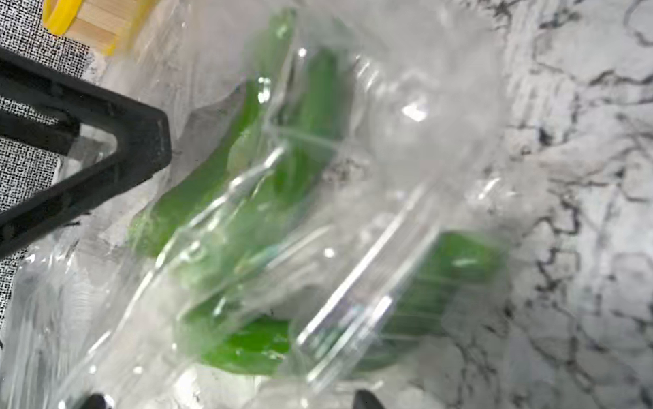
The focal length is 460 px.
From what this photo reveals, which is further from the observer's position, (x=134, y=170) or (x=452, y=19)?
(x=452, y=19)

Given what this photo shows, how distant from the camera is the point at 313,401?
14.6 cm

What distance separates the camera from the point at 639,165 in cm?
10.5

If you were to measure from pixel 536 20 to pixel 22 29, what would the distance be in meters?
0.57

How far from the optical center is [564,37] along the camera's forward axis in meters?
0.12

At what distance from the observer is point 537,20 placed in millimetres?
124

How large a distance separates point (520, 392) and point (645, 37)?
73mm

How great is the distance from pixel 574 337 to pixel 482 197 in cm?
3.3

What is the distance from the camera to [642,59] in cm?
10.8

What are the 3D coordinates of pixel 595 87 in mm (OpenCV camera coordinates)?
(56, -24, 113)

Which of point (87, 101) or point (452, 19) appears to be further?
point (452, 19)

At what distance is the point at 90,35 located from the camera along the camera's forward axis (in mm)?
337

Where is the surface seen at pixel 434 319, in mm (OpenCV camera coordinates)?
(25, 26, 127)

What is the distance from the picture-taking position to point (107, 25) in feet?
1.09

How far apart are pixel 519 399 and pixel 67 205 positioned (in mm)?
112

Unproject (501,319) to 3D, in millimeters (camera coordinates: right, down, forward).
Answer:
(37, 23, 117)

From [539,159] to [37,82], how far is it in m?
0.12

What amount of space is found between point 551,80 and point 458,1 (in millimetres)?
39

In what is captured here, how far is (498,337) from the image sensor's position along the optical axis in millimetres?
116

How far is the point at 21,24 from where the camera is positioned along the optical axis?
0.48 meters
